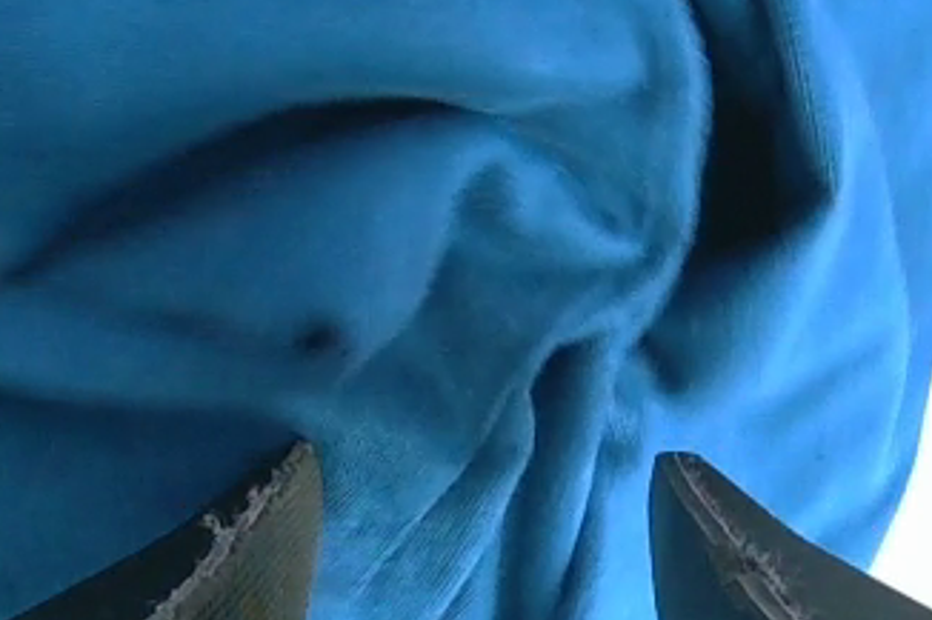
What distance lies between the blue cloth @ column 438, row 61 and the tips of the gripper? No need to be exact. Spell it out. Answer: Five centimetres
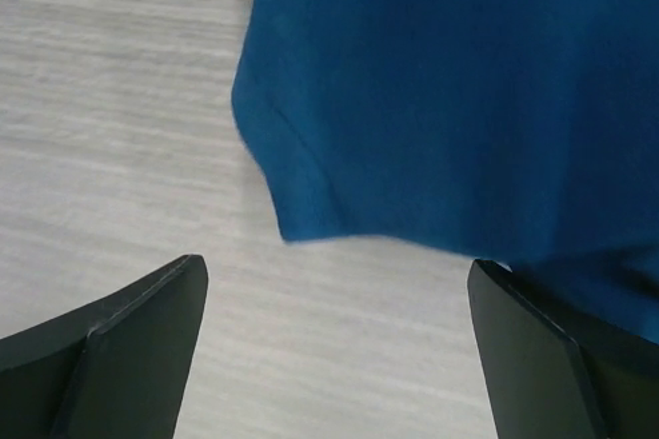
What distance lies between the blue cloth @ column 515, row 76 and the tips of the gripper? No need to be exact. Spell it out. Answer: Seven centimetres
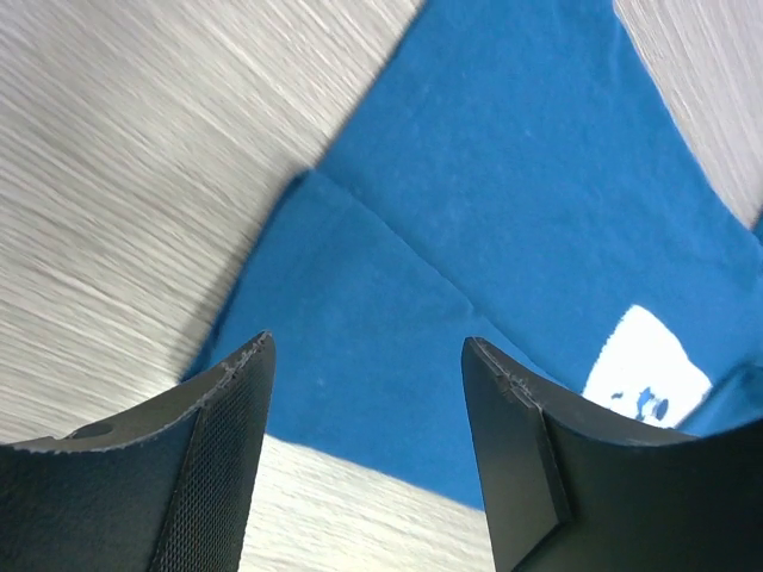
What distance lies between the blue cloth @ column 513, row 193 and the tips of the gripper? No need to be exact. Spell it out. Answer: Seventeen centimetres
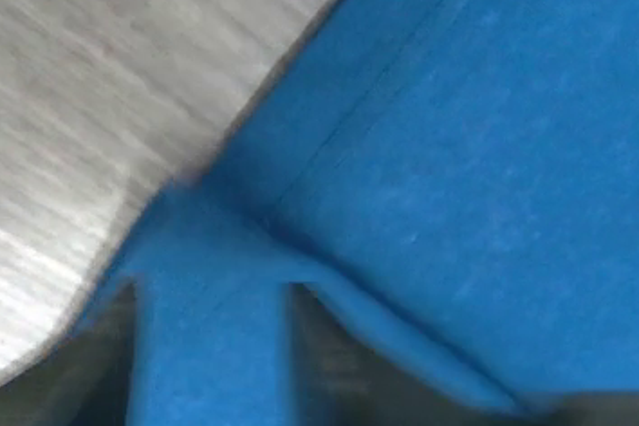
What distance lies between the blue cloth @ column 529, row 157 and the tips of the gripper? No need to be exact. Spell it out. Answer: Ten centimetres
